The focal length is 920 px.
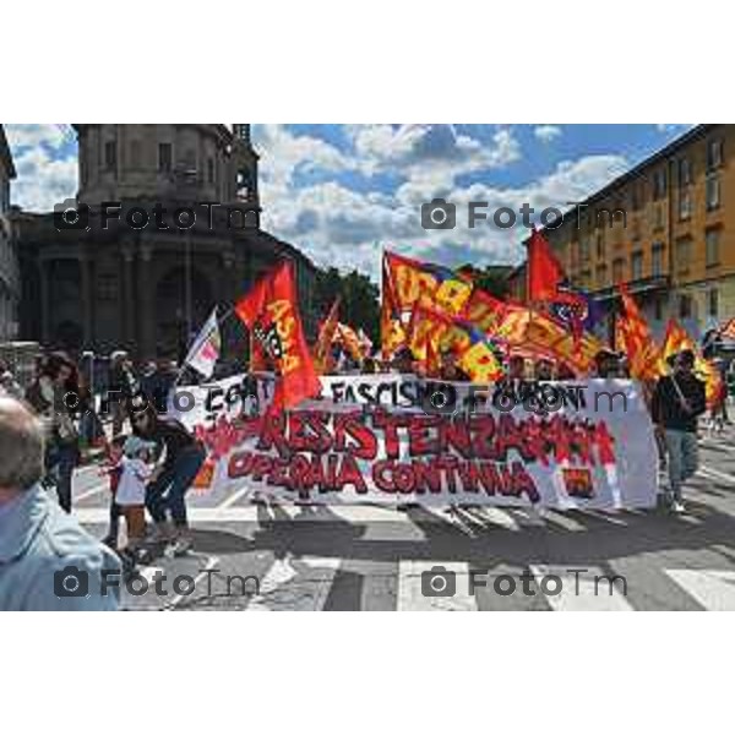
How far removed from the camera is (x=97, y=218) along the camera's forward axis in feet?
20.0

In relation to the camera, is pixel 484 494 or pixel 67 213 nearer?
pixel 67 213

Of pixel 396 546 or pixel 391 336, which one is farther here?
pixel 391 336

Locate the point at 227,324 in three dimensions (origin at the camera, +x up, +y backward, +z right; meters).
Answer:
(0.36, -7.66, -1.17)

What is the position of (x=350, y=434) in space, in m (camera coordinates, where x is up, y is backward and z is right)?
(-0.56, -7.70, -0.14)

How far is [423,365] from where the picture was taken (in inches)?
335

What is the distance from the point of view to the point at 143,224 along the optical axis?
20.1ft

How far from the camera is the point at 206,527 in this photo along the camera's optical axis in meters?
7.55

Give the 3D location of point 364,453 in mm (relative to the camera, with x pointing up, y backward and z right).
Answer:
(-726, -7711, -26)

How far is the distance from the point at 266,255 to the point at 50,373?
1.95m

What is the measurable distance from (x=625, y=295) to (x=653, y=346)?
5.14 feet

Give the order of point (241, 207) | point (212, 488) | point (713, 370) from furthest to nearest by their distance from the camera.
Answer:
point (713, 370)
point (212, 488)
point (241, 207)

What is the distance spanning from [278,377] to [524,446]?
2175 millimetres

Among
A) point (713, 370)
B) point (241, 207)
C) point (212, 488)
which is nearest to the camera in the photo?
point (241, 207)

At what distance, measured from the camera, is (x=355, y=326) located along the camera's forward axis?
11969 mm

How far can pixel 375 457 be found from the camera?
772 centimetres

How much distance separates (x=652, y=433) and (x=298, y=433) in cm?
312

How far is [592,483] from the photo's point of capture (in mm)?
7926

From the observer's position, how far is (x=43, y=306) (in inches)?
285

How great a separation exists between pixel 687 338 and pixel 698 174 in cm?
331

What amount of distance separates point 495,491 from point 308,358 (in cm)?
196

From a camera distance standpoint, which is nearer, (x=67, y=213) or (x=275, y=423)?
(x=67, y=213)

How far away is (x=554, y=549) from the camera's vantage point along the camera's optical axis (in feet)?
22.0
